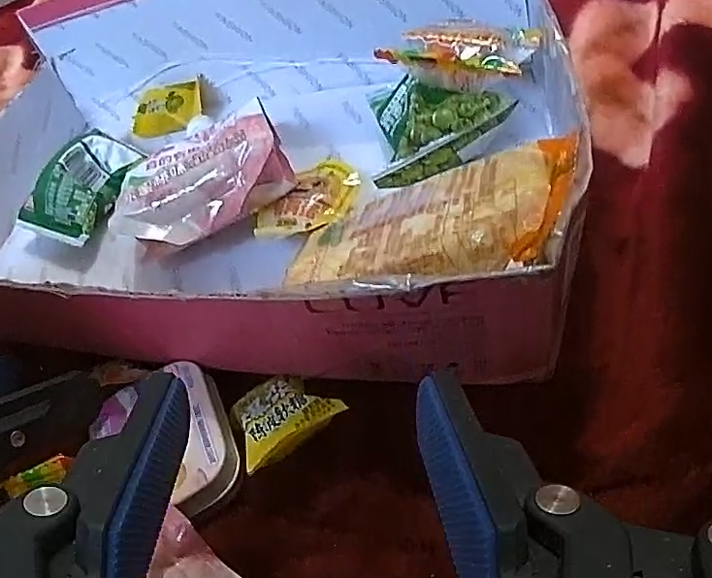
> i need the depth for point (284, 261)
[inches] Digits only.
8.8
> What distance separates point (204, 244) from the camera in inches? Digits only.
9.4
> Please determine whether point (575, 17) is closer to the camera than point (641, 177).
no
